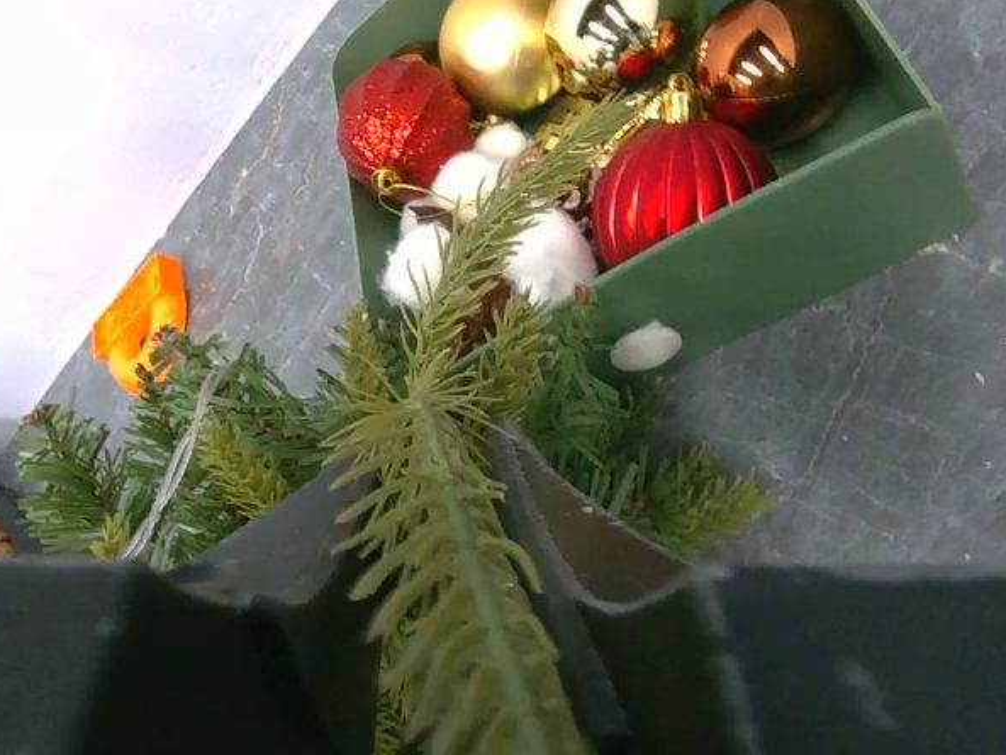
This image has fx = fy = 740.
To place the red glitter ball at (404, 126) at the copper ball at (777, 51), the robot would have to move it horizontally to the right in the image.
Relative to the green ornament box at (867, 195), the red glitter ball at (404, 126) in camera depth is farther.
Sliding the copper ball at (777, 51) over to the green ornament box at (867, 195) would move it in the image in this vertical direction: down.
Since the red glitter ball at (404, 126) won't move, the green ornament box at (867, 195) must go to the left in the image to meet it.
